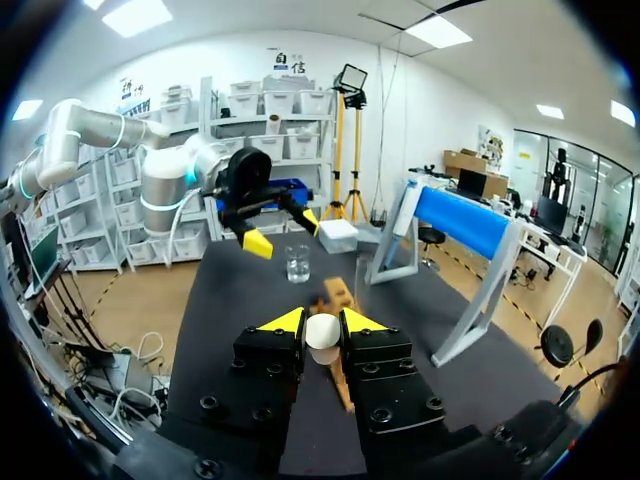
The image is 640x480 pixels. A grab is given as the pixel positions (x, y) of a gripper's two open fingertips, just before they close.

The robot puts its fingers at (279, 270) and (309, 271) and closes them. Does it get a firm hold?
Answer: No

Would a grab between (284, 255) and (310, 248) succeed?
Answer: No

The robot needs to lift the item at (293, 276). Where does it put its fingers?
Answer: [[283, 261], [313, 259]]

